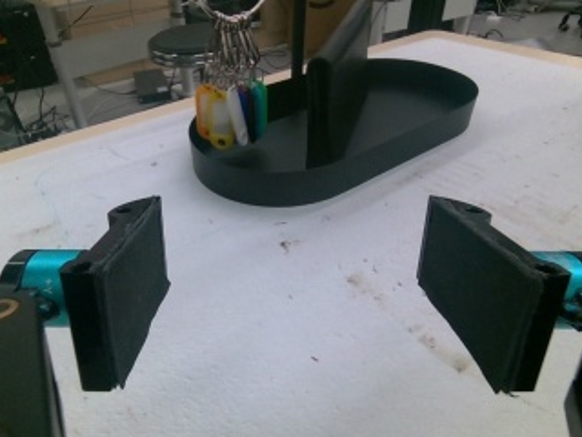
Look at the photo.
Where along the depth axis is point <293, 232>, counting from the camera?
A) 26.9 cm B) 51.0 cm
A) 26.9 cm
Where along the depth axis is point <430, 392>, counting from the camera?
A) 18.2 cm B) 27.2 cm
A) 18.2 cm
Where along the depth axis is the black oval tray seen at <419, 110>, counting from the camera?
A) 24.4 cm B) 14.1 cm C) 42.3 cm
C) 42.3 cm
